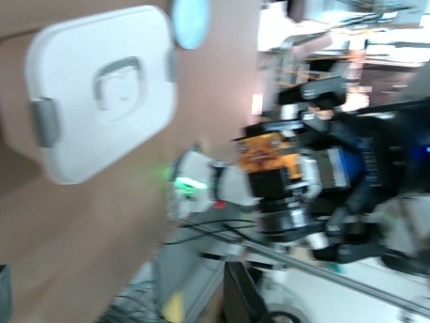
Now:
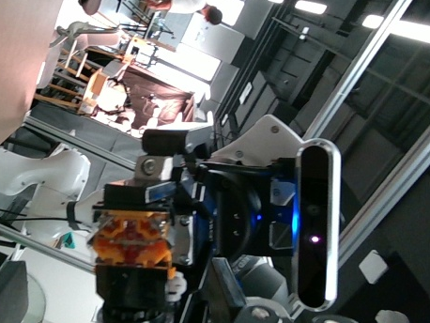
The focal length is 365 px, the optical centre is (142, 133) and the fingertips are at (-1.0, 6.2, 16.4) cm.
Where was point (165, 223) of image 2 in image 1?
[281, 143]
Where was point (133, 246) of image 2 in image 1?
[259, 159]
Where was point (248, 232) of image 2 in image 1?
[413, 163]
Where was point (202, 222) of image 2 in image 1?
[351, 155]
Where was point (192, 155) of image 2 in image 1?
[325, 103]
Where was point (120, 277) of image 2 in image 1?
[255, 179]
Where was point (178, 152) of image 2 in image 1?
[298, 100]
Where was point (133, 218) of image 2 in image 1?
[256, 141]
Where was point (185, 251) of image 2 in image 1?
[332, 177]
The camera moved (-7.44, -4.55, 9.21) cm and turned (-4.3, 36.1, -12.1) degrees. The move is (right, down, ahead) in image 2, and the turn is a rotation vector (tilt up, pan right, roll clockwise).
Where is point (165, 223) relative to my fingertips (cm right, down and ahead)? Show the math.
Same point in image 1: (281, 143)
Lens distortion: small
Without the rotation = (281, 143) rotated by (4.3, -36.1, 12.1) degrees = (42, 118)
Parallax in x = 42 - 165 = -123 px
Pixels from centre = 42 - 142 = -100 px
Depth = (focal length * move right - pixels from centre * move ahead) / parallax = (365 * (-7.44) - (-100) * 9.21) / (-123) = (-2715.6 - (-921)) / (-123) = -1794.6 / (-123) = 14.6 cm
Right of the camera = (x - centre x) * depth / focal length = (165 - 142) * 14.6 / 365 = 0.9 cm
Down from the camera = (y - centre y) * depth / focal length = (223 - 133) * 14.6 / 365 = 3.6 cm
Offset = (right, down, depth) - fingertips = (0.9, 3.6, 14.6) - (-1.0, 6.2, 16.4) = (1.9, -2.6, -1.8) cm
Would closing now pinch that exact spot? no
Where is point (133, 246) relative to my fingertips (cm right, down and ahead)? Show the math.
Same point in image 1: (259, 159)
Lens distortion: small
Without the rotation = (259, 159) rotated by (4.3, -36.1, 12.1) degrees = (18, 130)
Parallax in y = 130 - 246 = -116 px
Pixels from centre = 130 - 133 = -3 px
Depth = (focal length * move down - pixels from centre * move ahead) / parallax = (365 * (-4.55) - (-3) * 9.21) / (-116) = (-1660.75 - (-27.63)) / (-116) = -1633.12 / (-116) = 14.1 cm
Right of the camera = (x - centre x) * depth / focal length = (133 - 142) * 14.1 / 365 = -0.3 cm
Down from the camera = (y - centre y) * depth / focal length = (246 - 133) * 14.1 / 365 = 4.4 cm
Offset = (right, down, depth) - fingertips = (-0.3, 4.4, 14.1) - (-1.0, 6.2, 16.4) = (0.7, -1.8, -2.3) cm
Would closing now pinch that exact spot? no
